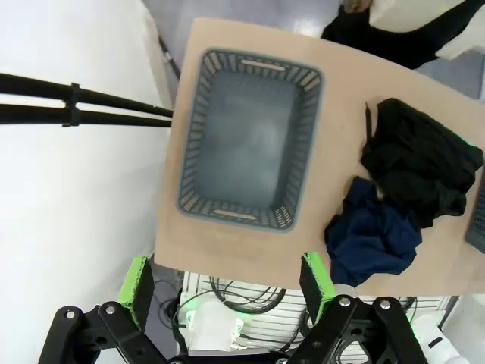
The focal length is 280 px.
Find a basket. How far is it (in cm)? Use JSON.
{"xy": [256, 105], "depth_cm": 57.2}
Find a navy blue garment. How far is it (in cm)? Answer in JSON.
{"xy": [371, 239], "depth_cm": 55.1}
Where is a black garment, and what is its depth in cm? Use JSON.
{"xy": [423, 167], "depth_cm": 48.9}
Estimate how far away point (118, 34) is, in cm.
105.6
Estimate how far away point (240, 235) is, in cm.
63.0
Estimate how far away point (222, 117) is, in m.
0.579
